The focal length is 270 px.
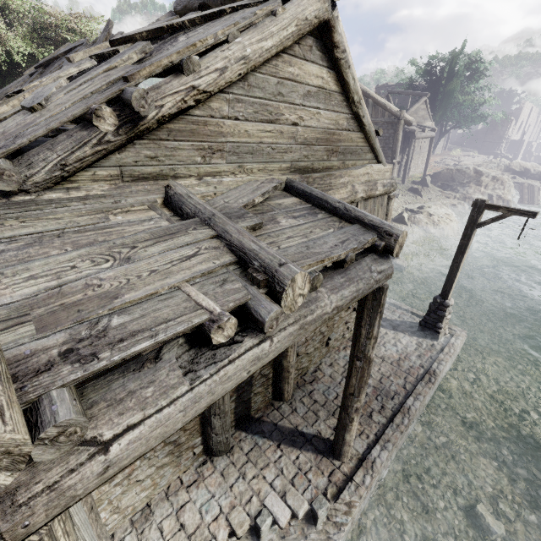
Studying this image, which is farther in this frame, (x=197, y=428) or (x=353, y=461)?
(x=353, y=461)

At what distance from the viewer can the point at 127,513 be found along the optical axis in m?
5.02

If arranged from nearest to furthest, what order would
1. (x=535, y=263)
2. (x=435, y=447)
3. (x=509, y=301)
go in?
(x=435, y=447) → (x=509, y=301) → (x=535, y=263)

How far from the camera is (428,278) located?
15.2 m

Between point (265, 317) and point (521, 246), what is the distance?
85.1 ft

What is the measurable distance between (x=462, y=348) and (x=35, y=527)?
13111 mm

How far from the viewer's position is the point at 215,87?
11.0 ft

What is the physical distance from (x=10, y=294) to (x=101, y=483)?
142 cm

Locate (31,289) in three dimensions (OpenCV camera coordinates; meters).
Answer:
(-1.75, 0.14, 1.99)

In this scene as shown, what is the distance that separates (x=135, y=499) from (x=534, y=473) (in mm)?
9679

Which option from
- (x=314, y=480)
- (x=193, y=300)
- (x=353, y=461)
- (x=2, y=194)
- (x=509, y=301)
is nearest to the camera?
(x=193, y=300)

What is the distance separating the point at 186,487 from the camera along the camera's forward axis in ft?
18.3

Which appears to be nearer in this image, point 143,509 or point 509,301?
point 143,509

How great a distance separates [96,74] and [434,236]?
21.9 meters

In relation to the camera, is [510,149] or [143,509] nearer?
[143,509]

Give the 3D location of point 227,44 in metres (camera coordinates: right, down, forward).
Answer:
(-0.53, -2.78, 3.33)

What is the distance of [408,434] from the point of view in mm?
7793

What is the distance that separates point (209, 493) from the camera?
5.50 metres

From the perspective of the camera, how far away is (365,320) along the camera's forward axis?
4.56 m

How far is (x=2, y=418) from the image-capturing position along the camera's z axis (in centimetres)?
124

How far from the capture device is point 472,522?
615 cm

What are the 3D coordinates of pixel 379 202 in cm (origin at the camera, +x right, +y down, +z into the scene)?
(323, -203, 805)

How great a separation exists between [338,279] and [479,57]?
46.7 meters
